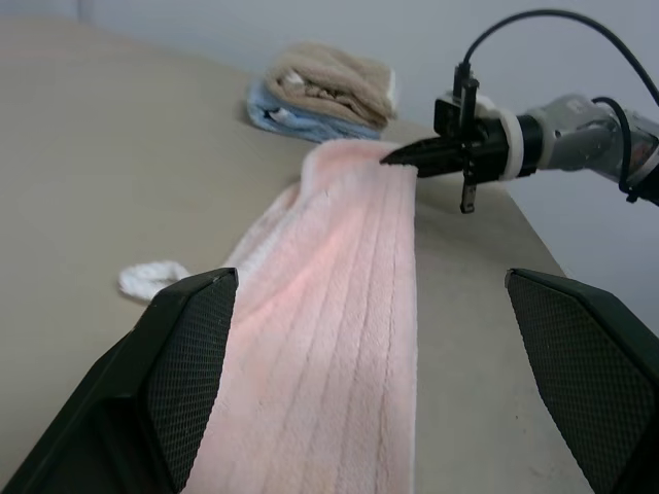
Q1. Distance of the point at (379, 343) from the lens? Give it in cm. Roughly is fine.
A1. 19cm

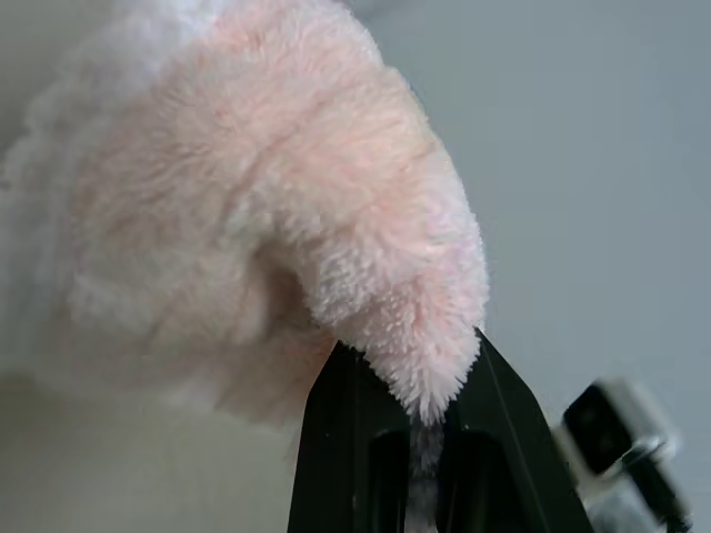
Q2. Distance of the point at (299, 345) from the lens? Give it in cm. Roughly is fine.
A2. 9cm

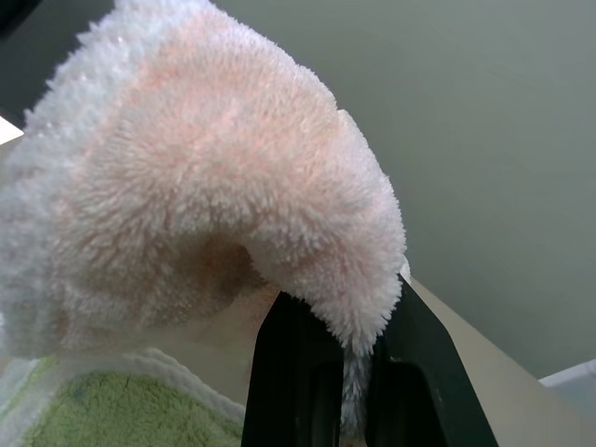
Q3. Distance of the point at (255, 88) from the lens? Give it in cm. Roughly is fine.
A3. 6cm

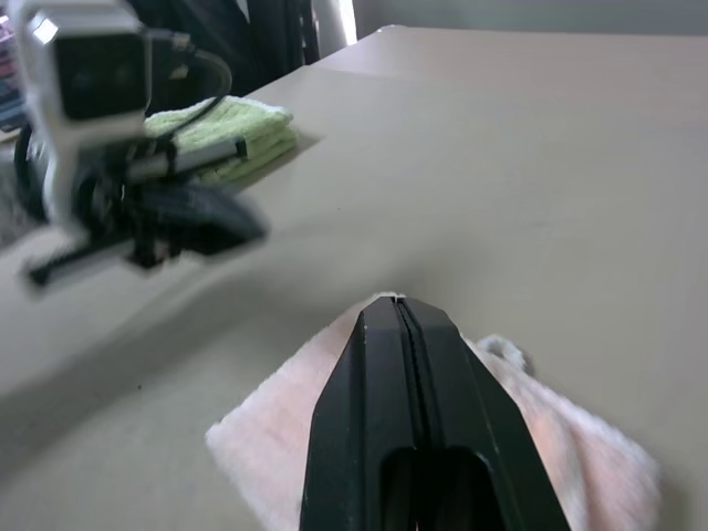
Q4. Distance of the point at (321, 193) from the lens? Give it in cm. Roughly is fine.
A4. 39cm

